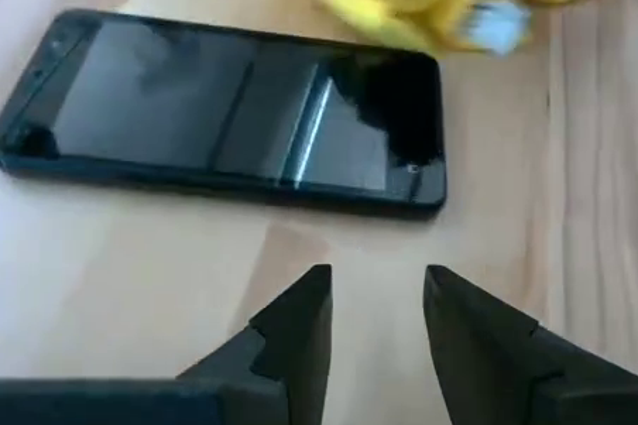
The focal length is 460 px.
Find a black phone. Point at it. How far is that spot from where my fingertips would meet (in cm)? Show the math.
Where the fingertips would meet: at (379, 285), depth ≈ 11.0 cm
Black phone: at (165, 103), depth ≈ 16.6 cm
Ahead = object depth - fingertip depth = 16.6 - 11.0 = 5.6 cm
Right of the fingertips ≈ -7.2 cm
Down from the fingertips ≈ -5.6 cm
Straight-line distance = sqrt(ahead^2 + right^2 + down^2) = sqrt(5.6^2 + (-7.2)^2 + (-5.6)^2) = 10.7 cm
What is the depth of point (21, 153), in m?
0.150
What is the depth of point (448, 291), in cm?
8.9
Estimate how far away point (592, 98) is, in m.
0.196
